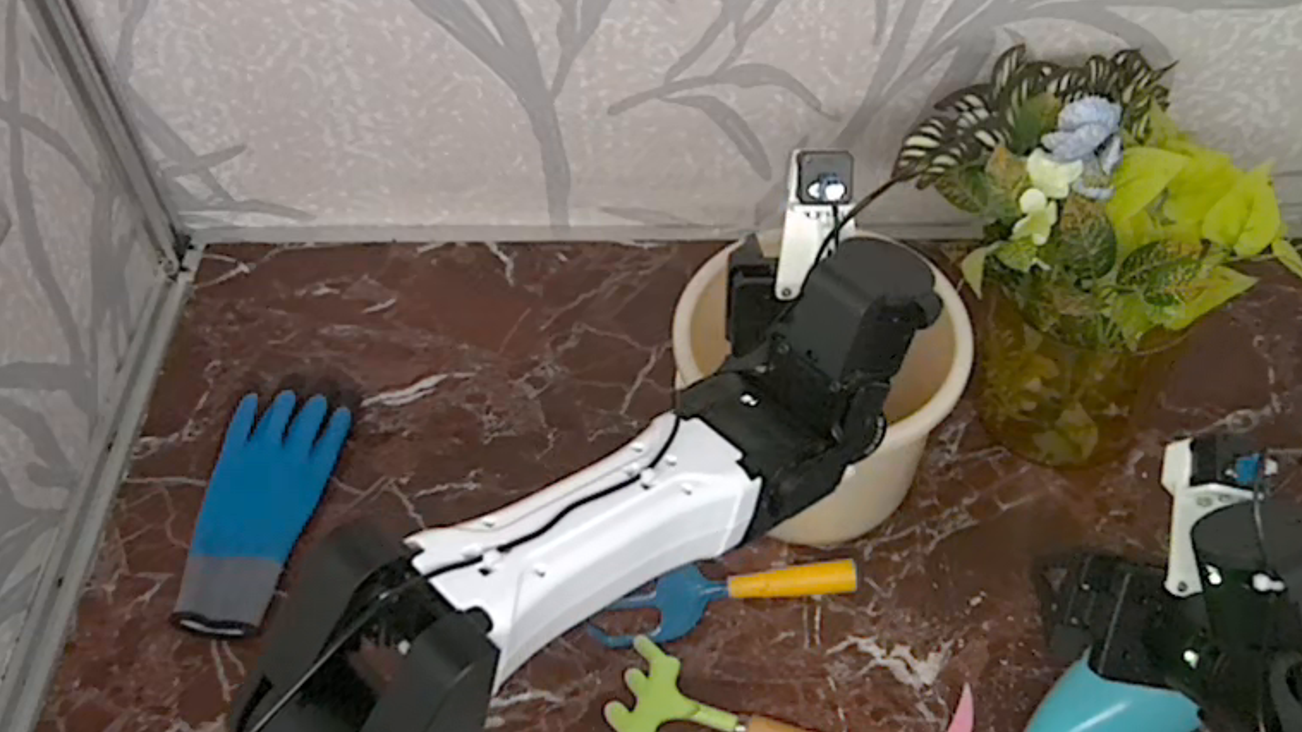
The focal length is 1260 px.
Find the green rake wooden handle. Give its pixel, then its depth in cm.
(658, 696), 92.9 cm
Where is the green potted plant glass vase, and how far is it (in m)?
(1105, 231), 0.938 m
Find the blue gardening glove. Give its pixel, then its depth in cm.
(267, 476), 104.5 cm
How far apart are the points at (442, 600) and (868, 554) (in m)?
0.553
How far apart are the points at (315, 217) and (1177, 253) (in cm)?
81.4
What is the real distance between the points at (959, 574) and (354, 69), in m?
0.682
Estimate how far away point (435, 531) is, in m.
0.538
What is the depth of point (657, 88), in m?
1.149
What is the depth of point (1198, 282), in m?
0.846
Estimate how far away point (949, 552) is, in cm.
101.2
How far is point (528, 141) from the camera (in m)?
1.192
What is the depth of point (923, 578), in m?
0.999
